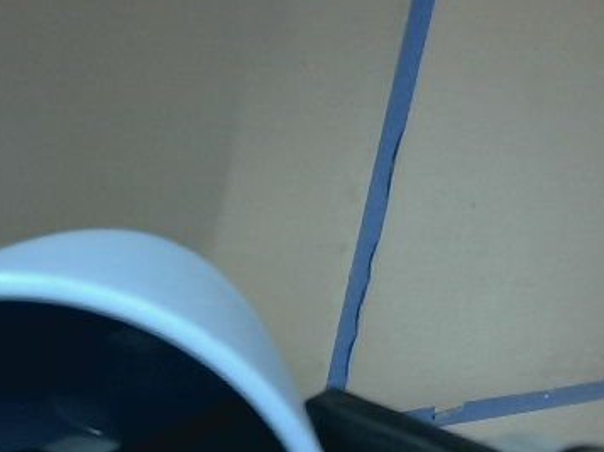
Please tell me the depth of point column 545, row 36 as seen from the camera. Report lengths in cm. 29.2 cm
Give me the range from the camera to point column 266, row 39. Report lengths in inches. 9.0 in
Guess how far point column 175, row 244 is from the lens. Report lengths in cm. 22.5 cm
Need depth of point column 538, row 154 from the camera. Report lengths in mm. 310 mm
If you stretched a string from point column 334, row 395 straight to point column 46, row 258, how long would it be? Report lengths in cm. 6.1 cm
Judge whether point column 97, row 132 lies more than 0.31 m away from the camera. no
